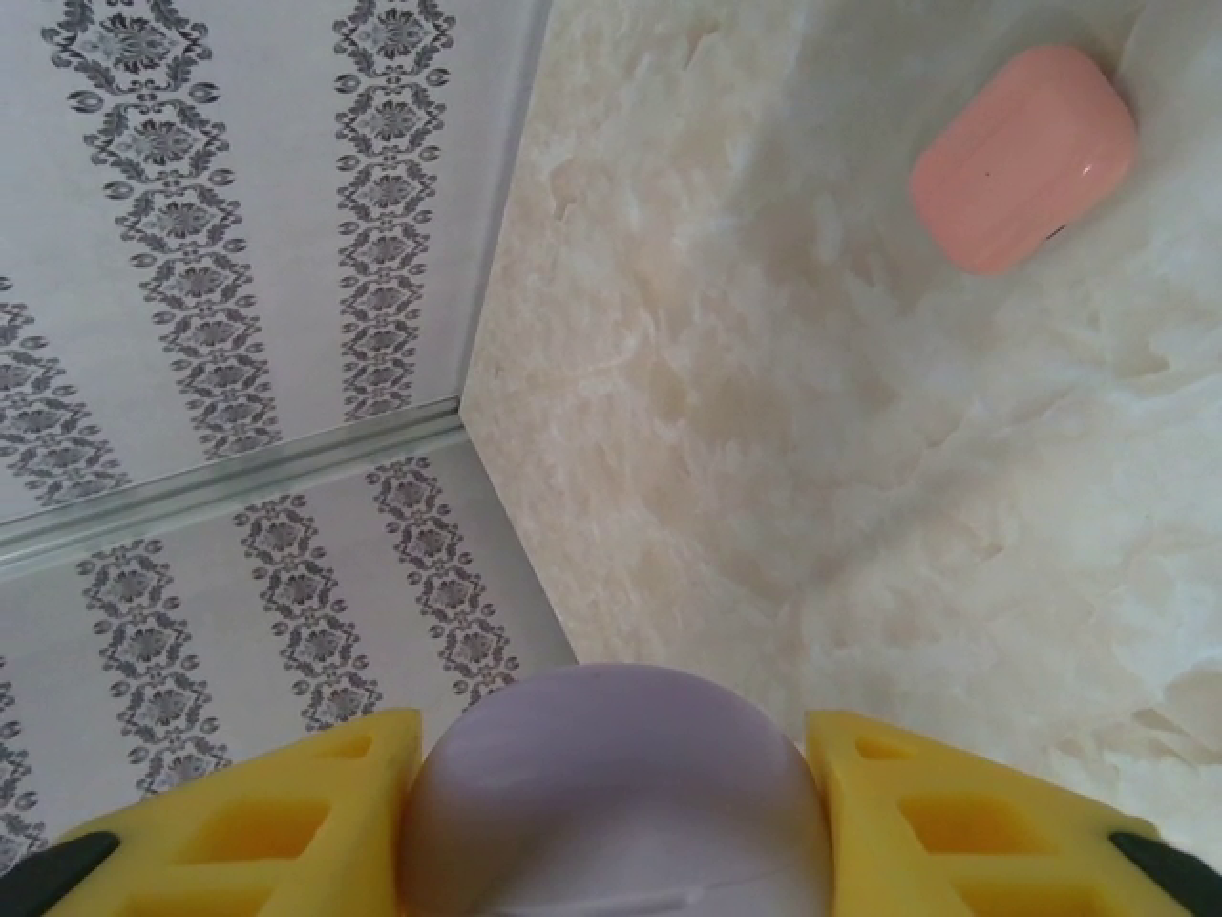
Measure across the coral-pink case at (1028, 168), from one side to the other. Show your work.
Real size ≈ 4.4 cm
Edge pixels: (973, 99), (1072, 223)
Apparent size = √((1072 - 973)² + (223 - 99)²) = 159 px
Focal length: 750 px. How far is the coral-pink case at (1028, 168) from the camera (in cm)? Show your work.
Depth = focal length × real size / apparent size = 750 × 4.4 / 159 = 20.8 cm
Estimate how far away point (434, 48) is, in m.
0.442
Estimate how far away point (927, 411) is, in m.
0.278
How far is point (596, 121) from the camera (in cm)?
40.3
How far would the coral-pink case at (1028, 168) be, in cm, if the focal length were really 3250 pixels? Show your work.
Depth = focal length × real size / apparent size = 3250 × 4.4 / 159 = 89.9 cm
